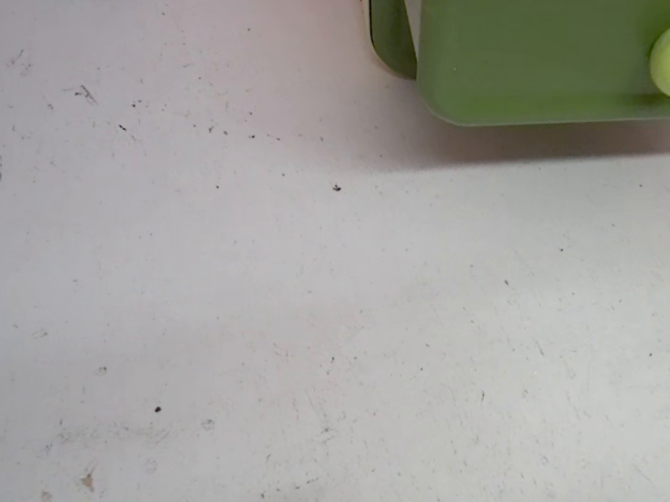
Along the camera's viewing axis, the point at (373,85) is 370 mm out.
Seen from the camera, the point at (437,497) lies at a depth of 213 mm.
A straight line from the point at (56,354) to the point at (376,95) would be 199 mm long.
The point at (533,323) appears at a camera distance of 260 mm.
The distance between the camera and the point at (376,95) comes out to 364 mm.
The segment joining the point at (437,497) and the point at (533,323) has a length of 88 mm.
